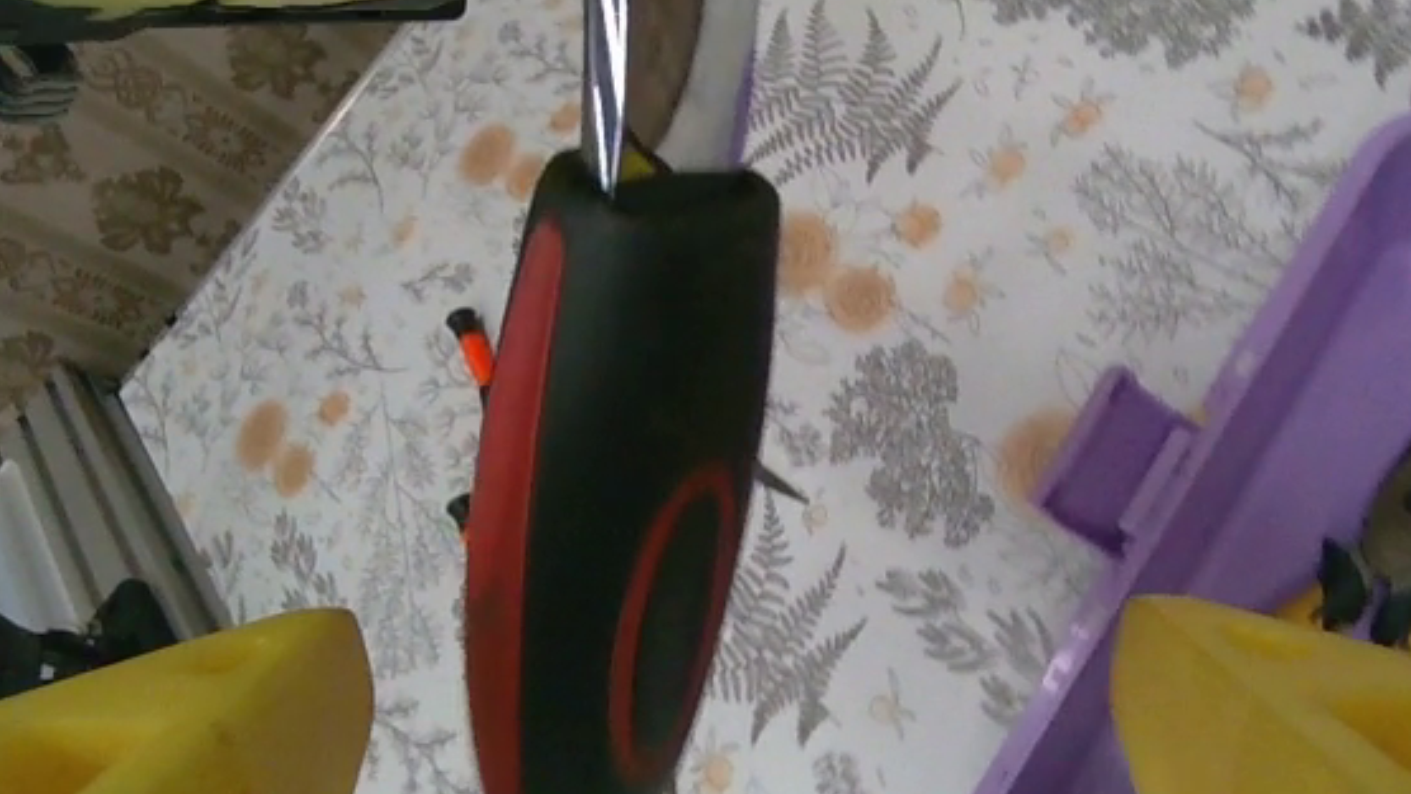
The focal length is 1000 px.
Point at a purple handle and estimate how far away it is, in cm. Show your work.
Position in the image: (1125, 440)
Edge pixels: (1075, 534), (1151, 397)
Size in the image = √((1151 - 1075)² + (534 - 397)²) = 157 px
True size ≈ 4.5 cm
Depth = focal length × true size / size in the image = 1000 × 4.5 / 157 = 28.7 cm
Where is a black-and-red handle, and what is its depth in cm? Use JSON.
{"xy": [625, 412], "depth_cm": 6.2}
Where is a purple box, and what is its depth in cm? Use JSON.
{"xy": [1409, 287], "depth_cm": 31.9}
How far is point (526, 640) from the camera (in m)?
0.07
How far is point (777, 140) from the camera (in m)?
0.47
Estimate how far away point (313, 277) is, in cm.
59.4
